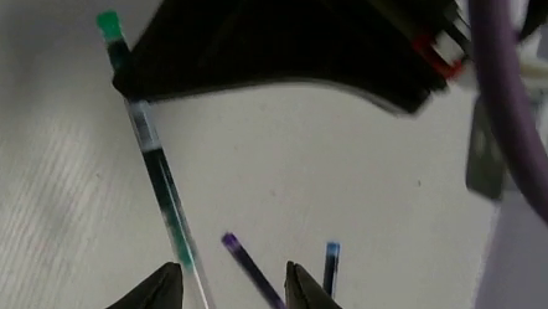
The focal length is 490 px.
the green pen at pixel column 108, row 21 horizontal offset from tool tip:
0.06 m to the left.
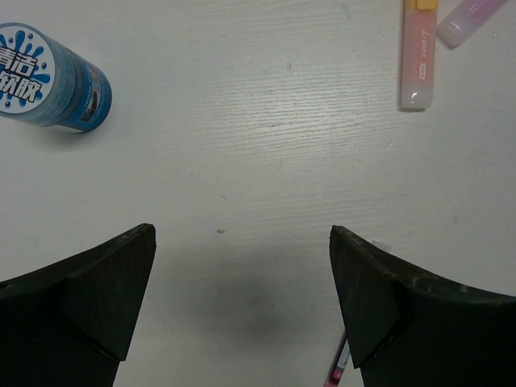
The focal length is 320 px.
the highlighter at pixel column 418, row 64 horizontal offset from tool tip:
0.14 m to the right.
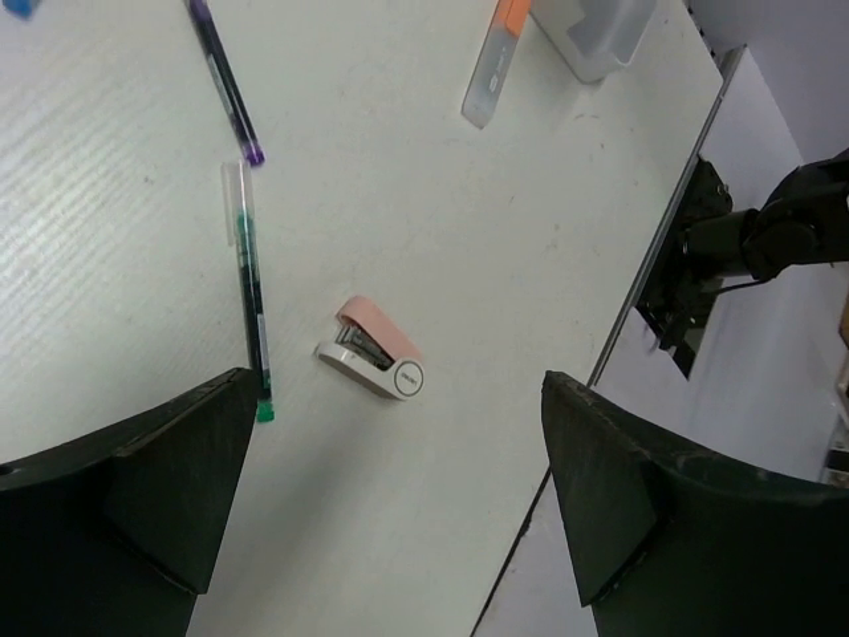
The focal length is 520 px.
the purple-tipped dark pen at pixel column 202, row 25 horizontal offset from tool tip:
0.11 m to the left.
